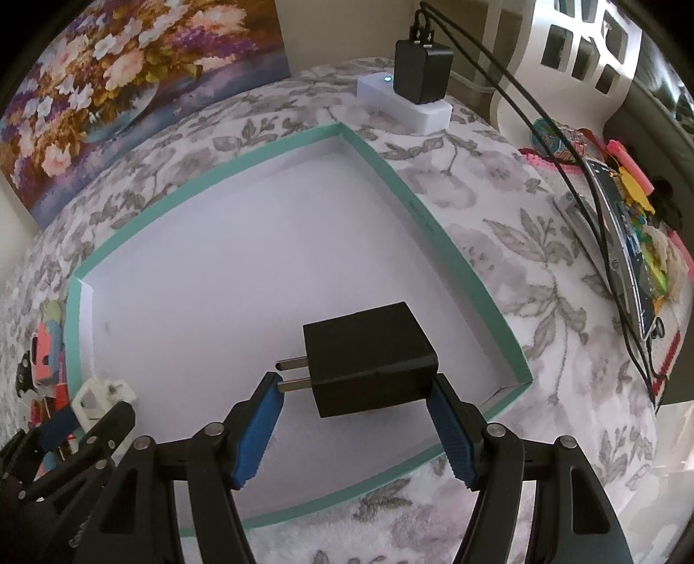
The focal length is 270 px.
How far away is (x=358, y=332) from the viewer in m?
0.11

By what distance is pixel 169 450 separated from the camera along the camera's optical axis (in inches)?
2.51

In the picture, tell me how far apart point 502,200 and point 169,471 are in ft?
0.87

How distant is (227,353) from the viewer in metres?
0.15

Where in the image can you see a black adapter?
(423,72)

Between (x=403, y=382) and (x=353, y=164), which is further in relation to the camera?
(x=353, y=164)

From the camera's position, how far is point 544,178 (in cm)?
21.1

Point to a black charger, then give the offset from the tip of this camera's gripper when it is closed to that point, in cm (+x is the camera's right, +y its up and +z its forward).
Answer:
(369, 360), offset (0.6, 1.5, -2.8)

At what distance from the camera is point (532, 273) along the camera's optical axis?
16.0cm

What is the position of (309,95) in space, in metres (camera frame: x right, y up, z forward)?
(-0.053, 0.266, 0.258)

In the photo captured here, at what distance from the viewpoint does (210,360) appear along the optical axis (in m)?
0.14

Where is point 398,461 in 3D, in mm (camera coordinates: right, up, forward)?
(25, -83, 123)

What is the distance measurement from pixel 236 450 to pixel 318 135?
0.706 feet

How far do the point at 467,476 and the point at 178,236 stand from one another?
236 millimetres

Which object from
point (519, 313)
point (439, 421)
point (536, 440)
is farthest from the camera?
point (519, 313)

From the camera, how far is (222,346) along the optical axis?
0.483 ft

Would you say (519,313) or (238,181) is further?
(238,181)

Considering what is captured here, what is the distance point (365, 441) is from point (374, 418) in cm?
1.4

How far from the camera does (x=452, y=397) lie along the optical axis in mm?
91
